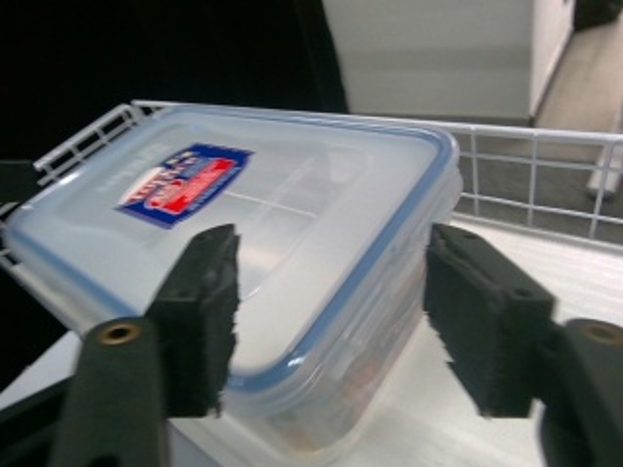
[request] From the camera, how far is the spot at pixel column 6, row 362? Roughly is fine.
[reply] 1.1 meters or so.
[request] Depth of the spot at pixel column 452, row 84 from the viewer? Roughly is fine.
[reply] That's 1.6 meters.
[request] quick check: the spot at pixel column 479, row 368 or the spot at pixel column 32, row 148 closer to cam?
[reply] It's the spot at pixel column 479, row 368.
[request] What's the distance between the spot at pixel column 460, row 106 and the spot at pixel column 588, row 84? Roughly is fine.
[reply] I'd say 0.5 meters.
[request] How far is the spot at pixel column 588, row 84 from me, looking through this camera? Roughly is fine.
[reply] It's 1.7 meters away.
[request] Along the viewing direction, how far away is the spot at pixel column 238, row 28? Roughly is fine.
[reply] Somewhere near 1.3 meters.
